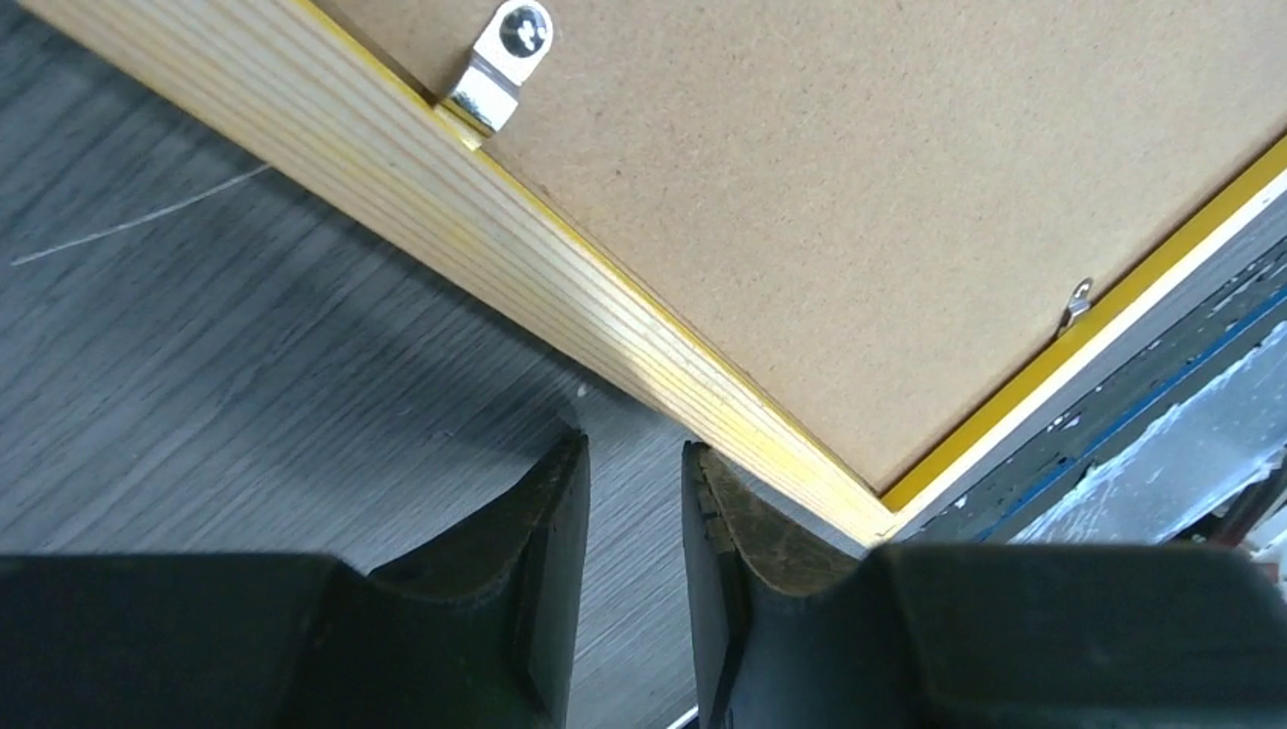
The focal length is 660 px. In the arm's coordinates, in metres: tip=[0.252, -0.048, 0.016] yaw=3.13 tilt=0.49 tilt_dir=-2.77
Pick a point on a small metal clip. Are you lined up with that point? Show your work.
Small metal clip: pixel (512, 46)
Where the gripper would land: (619, 428)
Gap right in the image ≈ -0.017 m
Gap up in the image ≈ 0.087 m
Image right, in the arm's axes = (cos(yaw), sin(yaw)) = (cos(3.13), sin(3.13)) = (-1.000, 0.012)
Image up, in the arm's axes = (-sin(yaw), cos(yaw)) = (-0.012, -1.000)
Move = gap right × image right + gap up × image up = -0.017 × (-1.000, 0.012) + 0.087 × (-0.012, -1.000) = (0.016, -0.087) m
Goal = tip + move = (0.252, -0.048) + (0.016, -0.087) = (0.268, -0.135) m
Length of the move = √(0.016² + (-0.087)²) = 0.088 m
Lined up (within 0.02 m)? 0.088 ≥ 0.02, so no
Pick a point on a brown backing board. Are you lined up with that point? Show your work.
Brown backing board: pixel (859, 170)
Where the gripper would land: (619, 428)
Gap right in the image ≈ 0.053 m
Gap up in the image ≈ 0.056 m
Image right, in the arm's axes = (cos(yaw), sin(yaw)) = (cos(3.13), sin(3.13)) = (-1.000, 0.012)
Image up, in the arm's axes = (-sin(yaw), cos(yaw)) = (-0.012, -1.000)
Move = gap right × image right + gap up × image up = 0.053 × (-1.000, 0.012) + 0.056 × (-0.012, -1.000) = (-0.054, -0.055) m
Goal = tip + move = (0.252, -0.048) + (-0.054, -0.055) = (0.198, -0.103) m
Length of the move = √((-0.054)² + (-0.055)²) = 0.077 m
Lined up (within 0.02 m)? 0.077 ≥ 0.02, so no
